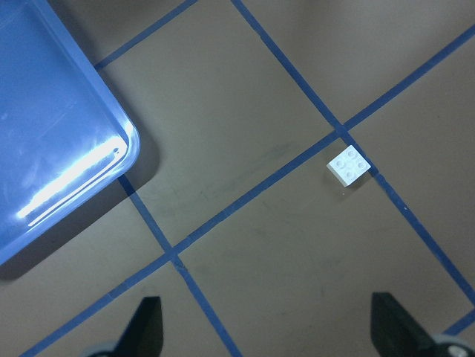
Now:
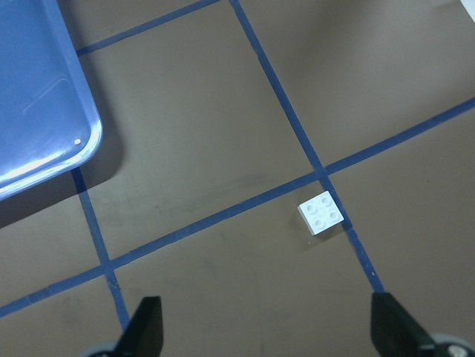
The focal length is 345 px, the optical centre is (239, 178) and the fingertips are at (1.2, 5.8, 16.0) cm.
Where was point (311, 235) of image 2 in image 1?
[343, 187]
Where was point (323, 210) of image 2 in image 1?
[351, 162]
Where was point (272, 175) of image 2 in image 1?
[297, 142]
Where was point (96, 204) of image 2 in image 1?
[147, 201]
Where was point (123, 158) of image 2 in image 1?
[160, 156]
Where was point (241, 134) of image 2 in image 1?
[261, 111]
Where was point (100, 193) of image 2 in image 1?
[148, 191]
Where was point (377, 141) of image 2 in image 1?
[386, 90]
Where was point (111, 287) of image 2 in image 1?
[179, 270]
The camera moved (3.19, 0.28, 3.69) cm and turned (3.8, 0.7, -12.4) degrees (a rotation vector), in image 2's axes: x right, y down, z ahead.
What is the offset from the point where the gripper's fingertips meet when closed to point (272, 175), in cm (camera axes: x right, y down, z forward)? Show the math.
Match in image 1: (297, 142)
Lens distortion: small
Corrected for the turn = (297, 142) rotated by (-3.8, -0.7, 12.4) degrees = (296, 178)
Disparity in x = 296 - 272 = 24 px
Pixels from centre = 296 - 239 = 57 px
Depth = (focal length * move right - pixels from centre * move ahead) / disparity = (345 * 3.19 - 57 * 3.69) / 24 = (1100.55 - 210.33) / 24 = 890.22 / 24 = 37.1 cm
Right of the camera = (x - centre x) * depth / focal length = (272 - 239) * 37.1 / 345 = 3.5 cm
Down from the camera = (y - centre y) * depth / focal length = (175 - 178) * 37.1 / 345 = -0.3 cm
Offset = (right, down, depth) - fingertips = (3.5, -0.3, 37.1) - (1.2, 5.8, 16.0) = (2.3, -6.1, 21.1) cm
Between the fingers? no
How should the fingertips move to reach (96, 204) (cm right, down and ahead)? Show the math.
Match in image 1: (147, 201)
Lens distortion: small
Corrected for the turn = (147, 201) rotated by (-3.8, -0.7, 12.4) degrees = (137, 203)
Disparity in x = 137 - 96 = 41 px
Pixels from centre = 137 - 239 = -102 px
Depth = (focal length * move right - pixels from centre * move ahead) / disparity = (345 * 3.19 - (-102) * 3.69) / 41 = (1100.55 - (-376.38)) / 41 = 1476.93 / 41 = 36.0 cm
Right of the camera = (x - centre x) * depth / focal length = (96 - 239) * 36.0 / 345 = -14.9 cm
Down from the camera = (y - centre y) * depth / focal length = (204 - 178) * 36.0 / 345 = 2.7 cm
Offset = (right, down, depth) - fingertips = (-14.9, 2.7, 36.0) - (1.2, 5.8, 16.0) = (-16.1, -3.1, 20.0) cm
Between the fingers? no
